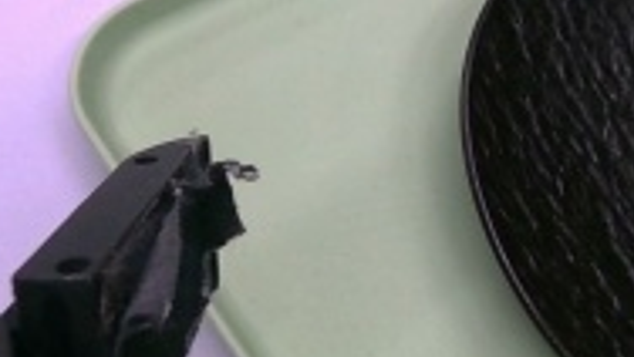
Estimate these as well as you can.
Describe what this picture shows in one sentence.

A black, worn-looking gripper part reaches in over a pale green tray with rounded corners, with a textured black round-edged object on the right and a pale lilac surface beneath.

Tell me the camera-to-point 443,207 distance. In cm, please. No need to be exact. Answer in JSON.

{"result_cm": 22}

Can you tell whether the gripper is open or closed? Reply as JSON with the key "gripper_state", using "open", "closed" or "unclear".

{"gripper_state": "unclear"}

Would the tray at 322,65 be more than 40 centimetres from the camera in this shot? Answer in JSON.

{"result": false}

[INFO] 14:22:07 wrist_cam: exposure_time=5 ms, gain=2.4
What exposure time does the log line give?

The log line gives an exposure time of 5 ms.

